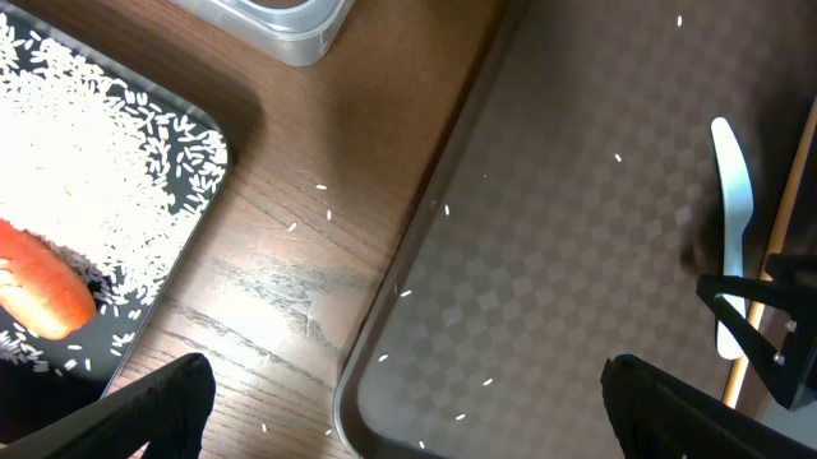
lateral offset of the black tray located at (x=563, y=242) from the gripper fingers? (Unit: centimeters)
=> right: 9.9
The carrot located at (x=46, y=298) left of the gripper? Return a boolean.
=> true
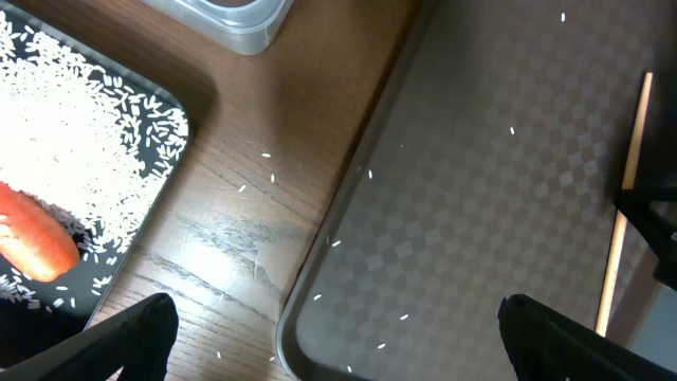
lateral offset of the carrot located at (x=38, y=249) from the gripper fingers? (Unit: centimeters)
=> left: 18.3
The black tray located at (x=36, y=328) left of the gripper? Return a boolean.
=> true
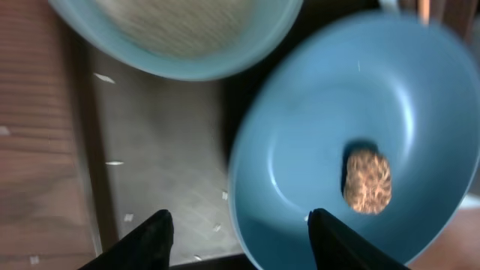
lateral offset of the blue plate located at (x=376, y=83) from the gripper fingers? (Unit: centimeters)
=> right: 10.5
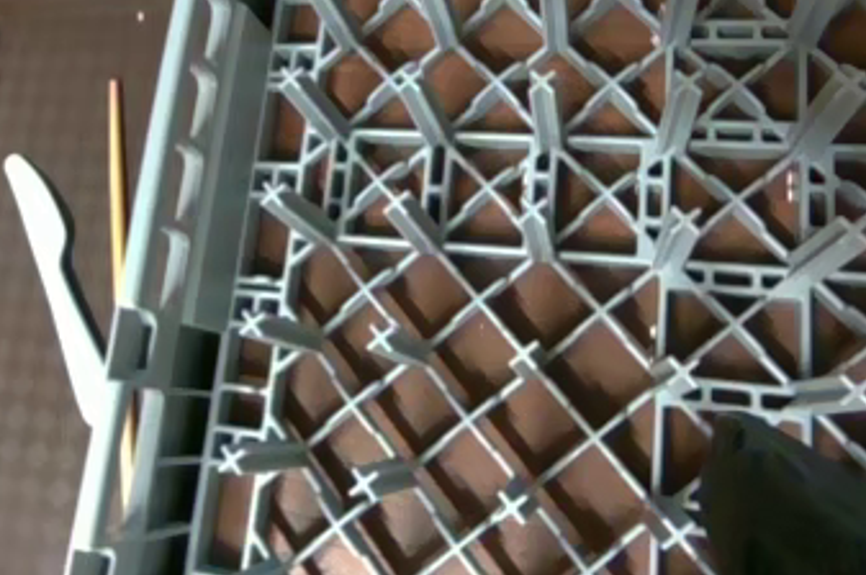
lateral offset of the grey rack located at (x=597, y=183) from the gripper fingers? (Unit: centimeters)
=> right: 12.6
